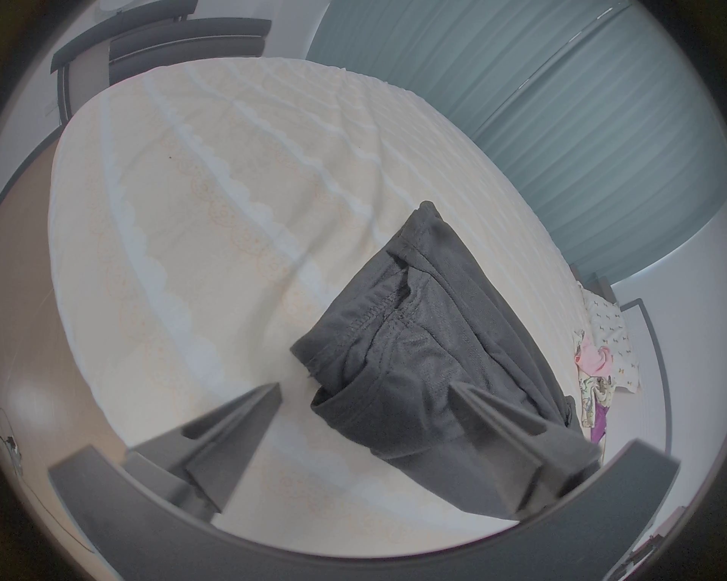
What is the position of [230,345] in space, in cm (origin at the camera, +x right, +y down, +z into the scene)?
(-6.5, 2.7, 8.4)

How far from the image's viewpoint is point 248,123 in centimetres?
14.9

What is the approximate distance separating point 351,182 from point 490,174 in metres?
0.715

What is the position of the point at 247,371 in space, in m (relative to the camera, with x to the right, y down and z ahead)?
(-0.056, 0.039, 0.083)

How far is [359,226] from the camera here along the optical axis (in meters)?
0.156

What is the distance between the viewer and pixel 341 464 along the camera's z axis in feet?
0.266

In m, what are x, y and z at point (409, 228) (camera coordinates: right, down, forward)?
(0.040, -0.054, 0.163)

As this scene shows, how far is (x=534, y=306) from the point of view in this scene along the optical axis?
11.16 inches

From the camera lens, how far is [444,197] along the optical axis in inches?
10.19

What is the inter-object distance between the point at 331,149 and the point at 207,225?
154 mm

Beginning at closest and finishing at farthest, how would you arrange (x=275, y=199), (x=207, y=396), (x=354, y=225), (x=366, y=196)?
1. (x=207, y=396)
2. (x=275, y=199)
3. (x=354, y=225)
4. (x=366, y=196)

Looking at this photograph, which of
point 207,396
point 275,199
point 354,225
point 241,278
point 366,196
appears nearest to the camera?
point 207,396

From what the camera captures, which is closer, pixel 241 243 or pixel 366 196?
pixel 241 243

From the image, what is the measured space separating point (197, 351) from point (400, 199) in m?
0.216

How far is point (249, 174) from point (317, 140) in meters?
0.100

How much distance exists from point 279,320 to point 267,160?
5.48 inches

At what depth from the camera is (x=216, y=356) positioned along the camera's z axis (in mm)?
79

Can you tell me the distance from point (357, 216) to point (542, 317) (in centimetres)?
38.4

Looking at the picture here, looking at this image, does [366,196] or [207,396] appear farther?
[366,196]

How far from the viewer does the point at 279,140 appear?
0.514 ft

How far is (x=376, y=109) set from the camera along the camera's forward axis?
332mm

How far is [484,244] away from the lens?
10.28 inches

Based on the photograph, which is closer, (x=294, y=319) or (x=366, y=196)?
(x=294, y=319)
